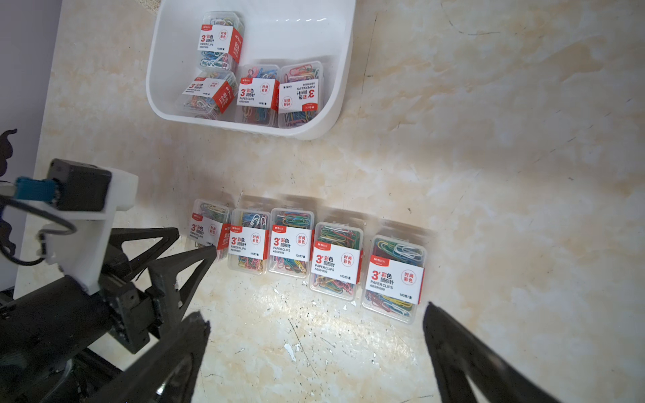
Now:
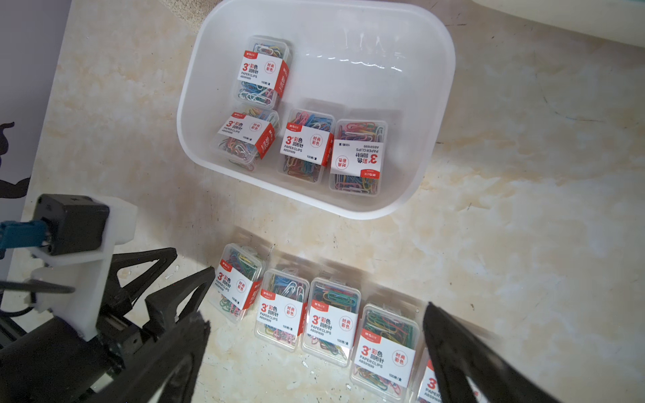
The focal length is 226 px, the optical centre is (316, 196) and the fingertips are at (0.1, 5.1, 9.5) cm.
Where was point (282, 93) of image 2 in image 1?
[237, 58]
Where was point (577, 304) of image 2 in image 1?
[494, 190]
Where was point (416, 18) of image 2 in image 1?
out of view
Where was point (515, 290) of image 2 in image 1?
[442, 188]
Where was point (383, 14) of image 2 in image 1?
out of view
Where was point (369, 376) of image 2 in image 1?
[326, 283]
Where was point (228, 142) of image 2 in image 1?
[192, 100]
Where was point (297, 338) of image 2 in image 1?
[263, 263]
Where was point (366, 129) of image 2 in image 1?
[306, 72]
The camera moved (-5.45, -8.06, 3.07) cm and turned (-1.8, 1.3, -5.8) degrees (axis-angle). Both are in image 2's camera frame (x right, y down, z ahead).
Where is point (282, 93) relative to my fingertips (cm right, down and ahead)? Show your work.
Same point in image 1: (237, 58)
Lens distortion: small, but non-square pixels can throw off triangulation
Depth by eye ≈ 27.1 cm
Right of the camera ≈ -4.1 cm
Down from the camera ≈ -11.5 cm
From the fingertips = (right, down, depth) − fingertips = (-4.1, -11.5, 27.1) − (0.1, 5.1, 9.5) = (-4.2, -16.6, 17.6) cm
Between the fingers? no
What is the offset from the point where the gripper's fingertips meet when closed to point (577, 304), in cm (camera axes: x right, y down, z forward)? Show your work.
Same point in image 1: (494, 190)
Lens distortion: small, but non-square pixels can throw off triangulation
Depth by eye ≈ 19.1 cm
Right of the camera ≈ 22.2 cm
Down from the camera ≈ 8.5 cm
From the fingertips = (right, down, depth) − fingertips = (22.2, 8.5, 19.1) − (0.1, 5.1, 9.5) = (22.1, 3.4, 9.6) cm
Between the fingers? no
